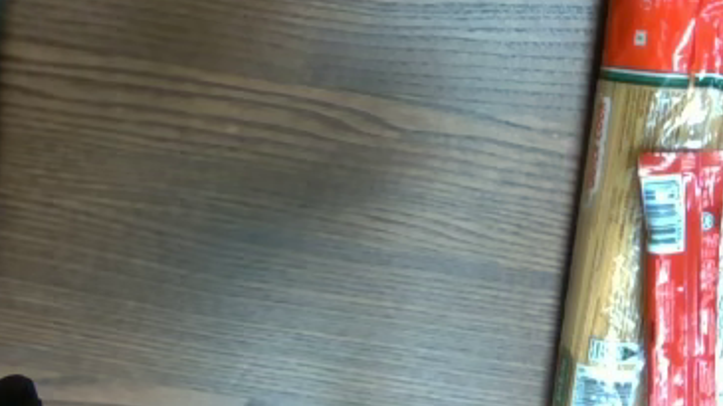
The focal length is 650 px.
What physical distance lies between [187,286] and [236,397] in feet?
0.214

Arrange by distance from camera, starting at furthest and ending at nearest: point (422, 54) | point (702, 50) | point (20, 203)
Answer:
point (20, 203) → point (422, 54) → point (702, 50)

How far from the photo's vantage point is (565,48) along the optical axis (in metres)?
0.279

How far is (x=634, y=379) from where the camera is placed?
0.957ft

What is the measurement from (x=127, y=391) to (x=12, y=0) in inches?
7.64

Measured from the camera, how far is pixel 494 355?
1.063 ft

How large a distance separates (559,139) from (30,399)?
9.70 inches

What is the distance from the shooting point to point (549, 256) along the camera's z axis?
30.8 centimetres

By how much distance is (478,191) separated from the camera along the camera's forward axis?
0.980ft

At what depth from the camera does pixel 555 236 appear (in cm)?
30.5

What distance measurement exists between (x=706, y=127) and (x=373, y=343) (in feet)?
0.589

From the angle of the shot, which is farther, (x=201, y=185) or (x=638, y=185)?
(x=201, y=185)

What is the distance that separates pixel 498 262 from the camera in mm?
309

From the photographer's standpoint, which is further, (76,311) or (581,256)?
(76,311)

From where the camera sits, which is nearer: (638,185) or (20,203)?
(638,185)

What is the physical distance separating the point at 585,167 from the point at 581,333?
0.077m

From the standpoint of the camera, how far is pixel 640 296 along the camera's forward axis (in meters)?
0.278

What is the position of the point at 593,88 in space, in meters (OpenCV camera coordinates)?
(0.104, -0.051, 0.284)

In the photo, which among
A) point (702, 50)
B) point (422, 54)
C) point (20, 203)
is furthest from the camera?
point (20, 203)

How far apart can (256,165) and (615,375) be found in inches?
7.50

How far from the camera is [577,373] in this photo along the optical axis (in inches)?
11.90

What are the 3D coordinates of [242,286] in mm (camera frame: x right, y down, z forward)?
(-57, 40, 314)

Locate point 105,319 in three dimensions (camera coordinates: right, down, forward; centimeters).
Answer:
(-12.6, 5.7, 32.1)
